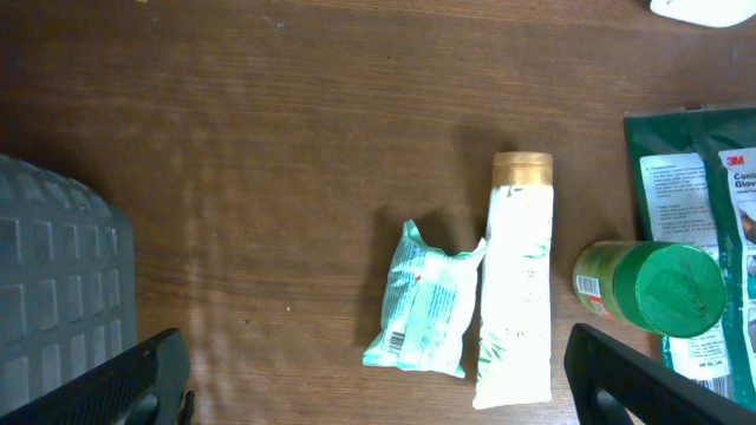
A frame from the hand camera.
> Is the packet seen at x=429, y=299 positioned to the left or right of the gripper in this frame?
Right, I think.
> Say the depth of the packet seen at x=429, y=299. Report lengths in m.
Its depth is about 0.311 m.
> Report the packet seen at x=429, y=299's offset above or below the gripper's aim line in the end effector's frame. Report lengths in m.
It's 0.127 m down in the gripper's frame.
